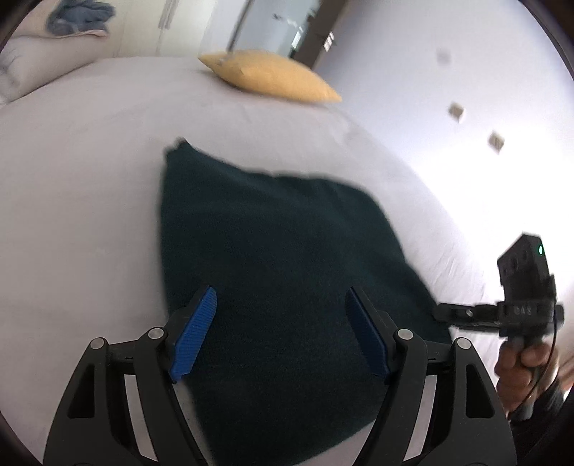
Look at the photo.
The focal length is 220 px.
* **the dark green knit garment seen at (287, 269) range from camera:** 17 centimeters
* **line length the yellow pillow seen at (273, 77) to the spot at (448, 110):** 154 centimeters
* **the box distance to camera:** box not visible
